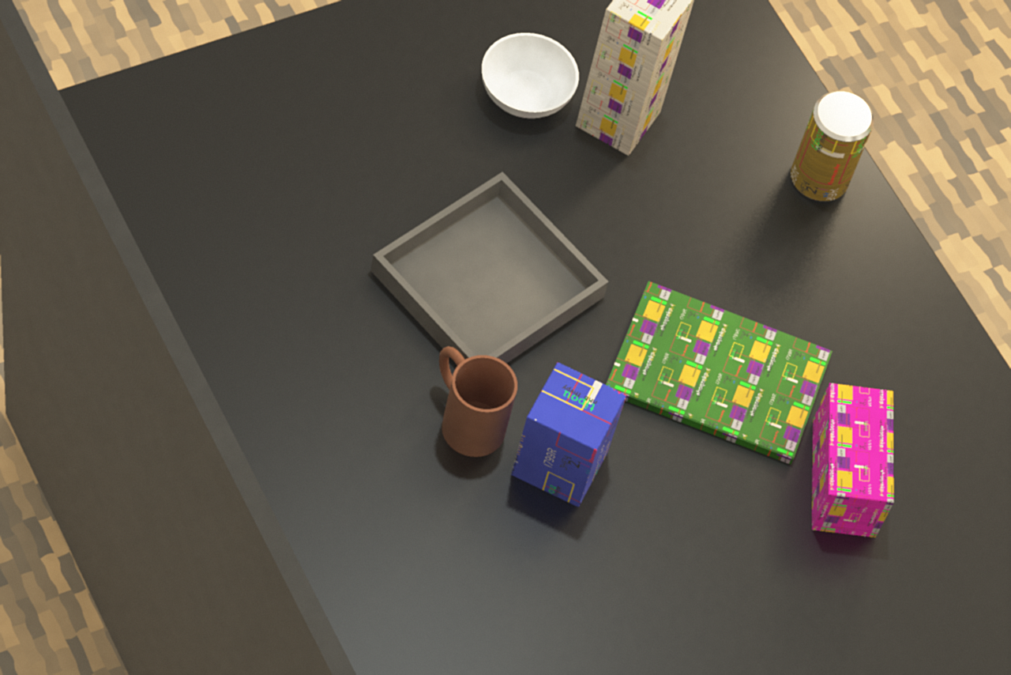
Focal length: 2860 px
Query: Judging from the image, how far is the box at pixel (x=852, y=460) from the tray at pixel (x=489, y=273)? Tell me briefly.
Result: About 0.44 meters, straight-line.
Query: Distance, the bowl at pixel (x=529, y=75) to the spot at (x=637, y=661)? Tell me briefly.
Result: Roughly 0.71 meters in a straight line.
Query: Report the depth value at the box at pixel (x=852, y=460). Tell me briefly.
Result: Maybe 2.89 meters.
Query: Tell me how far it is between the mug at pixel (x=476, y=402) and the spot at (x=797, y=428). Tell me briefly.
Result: About 0.34 meters, straight-line.
